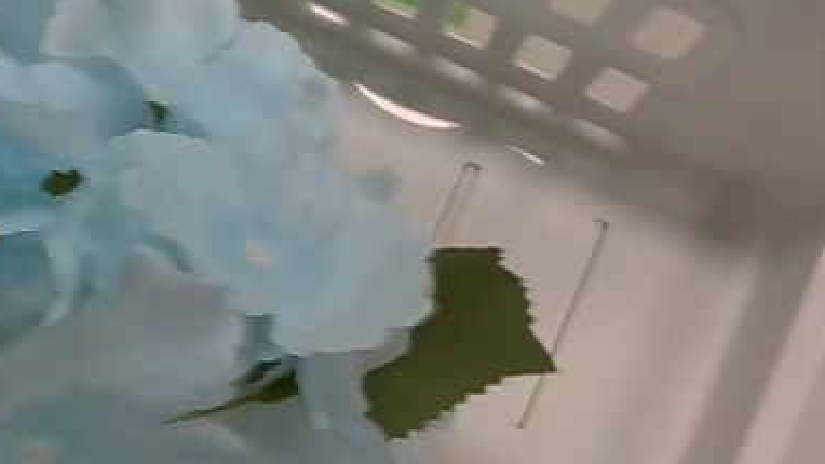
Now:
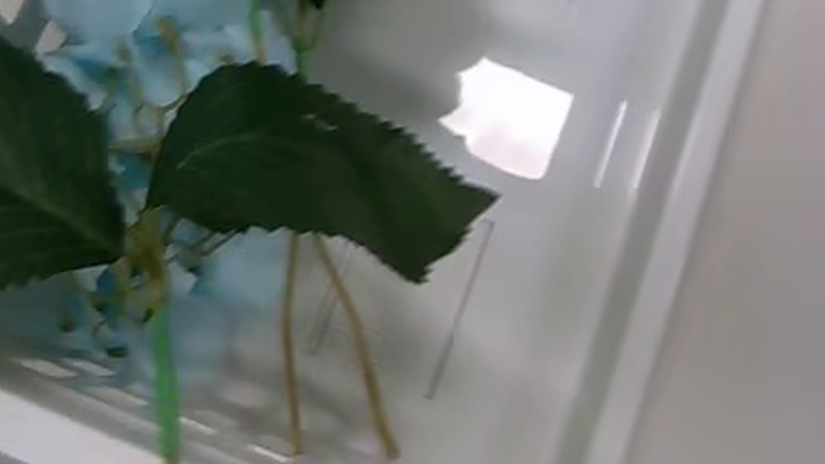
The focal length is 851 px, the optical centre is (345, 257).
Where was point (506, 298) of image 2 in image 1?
out of view
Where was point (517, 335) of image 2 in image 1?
out of view
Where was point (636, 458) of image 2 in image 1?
out of view
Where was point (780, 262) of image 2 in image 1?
out of view
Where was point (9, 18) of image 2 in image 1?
out of view
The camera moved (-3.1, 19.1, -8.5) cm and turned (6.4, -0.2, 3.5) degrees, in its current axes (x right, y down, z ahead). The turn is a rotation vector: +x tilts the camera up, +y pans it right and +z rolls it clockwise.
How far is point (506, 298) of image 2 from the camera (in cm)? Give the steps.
Match in image 1: out of view, so can't triangulate
Estimated depth: about 33.1 cm
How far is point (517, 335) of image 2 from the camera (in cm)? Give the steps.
Match in image 1: out of view, so can't triangulate
Estimated depth: about 32.8 cm
